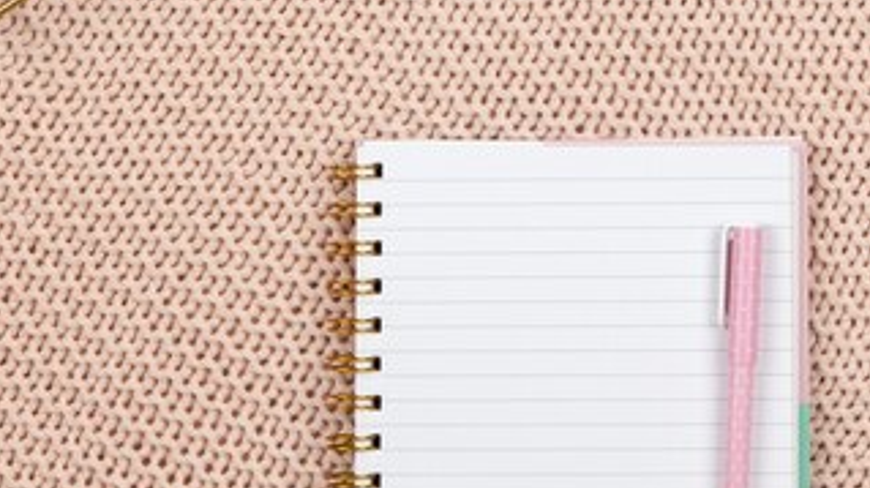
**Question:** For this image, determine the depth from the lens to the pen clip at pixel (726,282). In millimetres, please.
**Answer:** Roughly 918 mm

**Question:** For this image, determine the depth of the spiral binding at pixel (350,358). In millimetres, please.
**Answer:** Roughly 927 mm

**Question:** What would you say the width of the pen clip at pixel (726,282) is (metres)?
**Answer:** Roughly 0.004 m

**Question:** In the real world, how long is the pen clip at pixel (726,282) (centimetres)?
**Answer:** Roughly 3.2 cm

